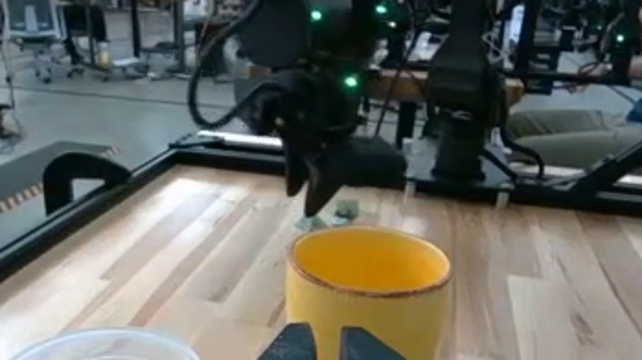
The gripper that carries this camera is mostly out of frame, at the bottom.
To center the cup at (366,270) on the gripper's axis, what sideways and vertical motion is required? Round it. Right by 4 centimeters, down by 7 centimeters.
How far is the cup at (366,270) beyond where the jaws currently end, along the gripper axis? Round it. 23 centimeters.
